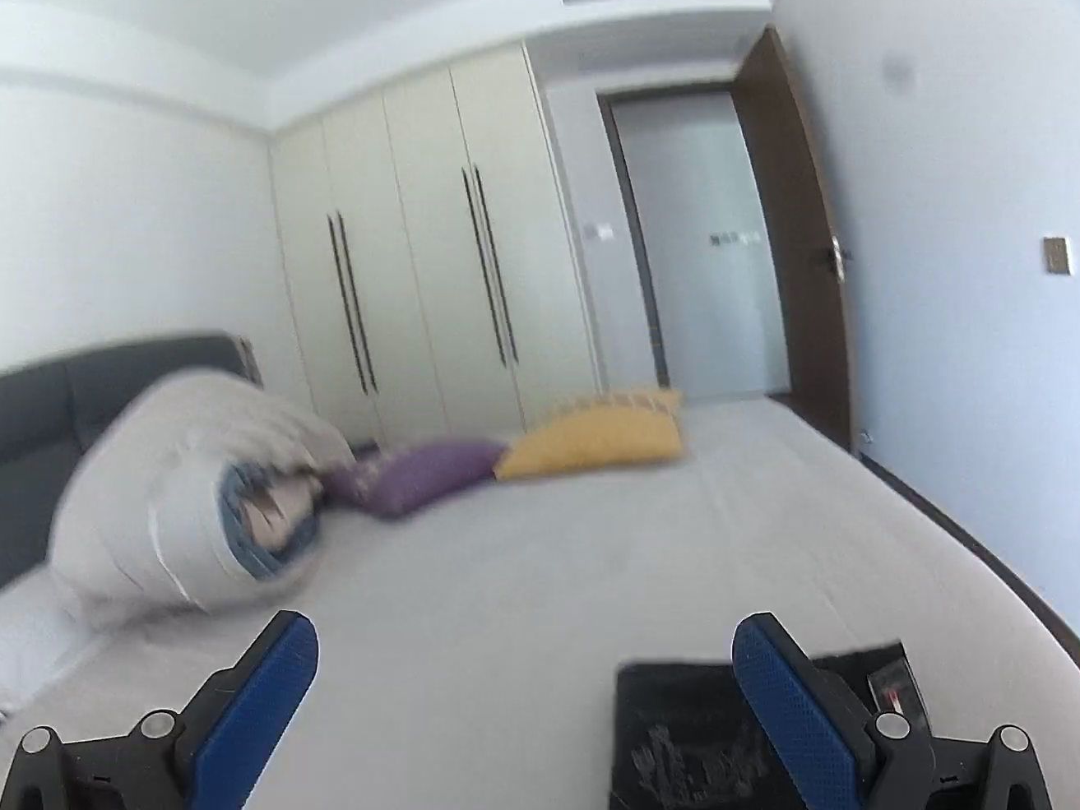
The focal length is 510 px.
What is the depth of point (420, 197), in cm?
259.3
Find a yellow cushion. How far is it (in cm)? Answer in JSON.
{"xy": [632, 426], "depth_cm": 140.2}
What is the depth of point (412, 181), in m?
2.567
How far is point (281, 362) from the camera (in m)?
2.715
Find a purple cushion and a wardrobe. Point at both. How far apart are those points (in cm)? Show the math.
Purple cushion: pixel (385, 485), depth ≈ 137.7 cm
Wardrobe: pixel (422, 218), depth ≈ 263.0 cm
Difference in the image plane ≈ 152.8 cm
Depth difference = 263.0 - 137.7 = 125.3 cm
Distance = sqrt(difference in the image plane^2 + depth difference^2) = sqrt(152.8^2 + 125.3^2) = 197.6 cm
